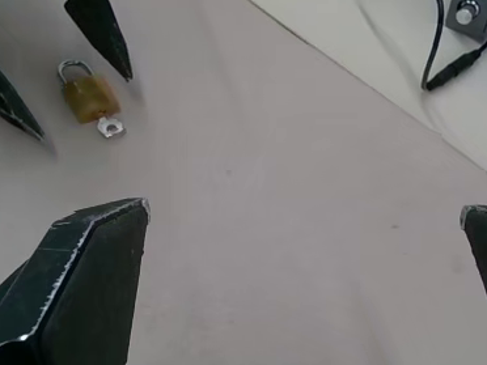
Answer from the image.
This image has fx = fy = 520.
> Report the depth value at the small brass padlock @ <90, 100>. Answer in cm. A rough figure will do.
roughly 28 centimeters
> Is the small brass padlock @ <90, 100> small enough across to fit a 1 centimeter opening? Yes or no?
no
